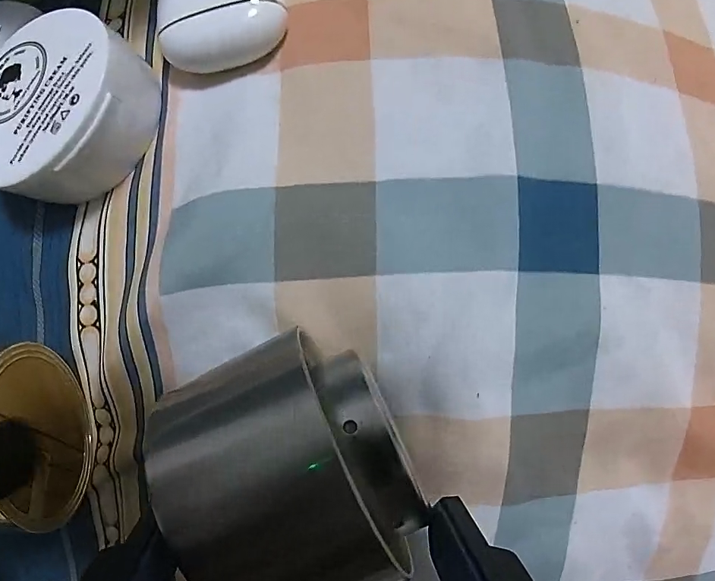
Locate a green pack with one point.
not in the image
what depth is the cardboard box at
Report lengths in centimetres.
cardboard box not found
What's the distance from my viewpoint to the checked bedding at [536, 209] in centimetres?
14.7 centimeters
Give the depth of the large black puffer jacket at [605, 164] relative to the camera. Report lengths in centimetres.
large black puffer jacket not visible
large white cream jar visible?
yes
